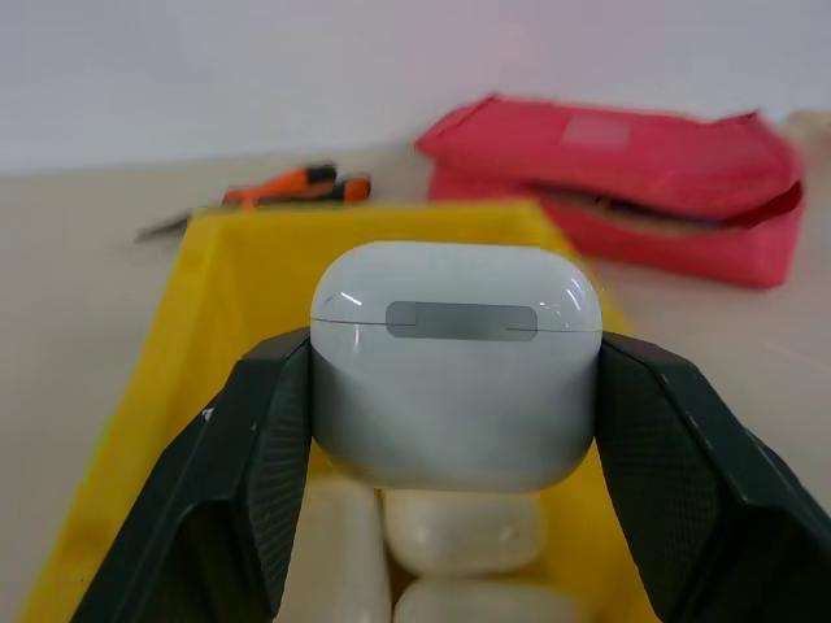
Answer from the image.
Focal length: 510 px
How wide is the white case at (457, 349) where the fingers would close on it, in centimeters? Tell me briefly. The physical width of the white case at (457, 349) comes out to 4.9 cm.
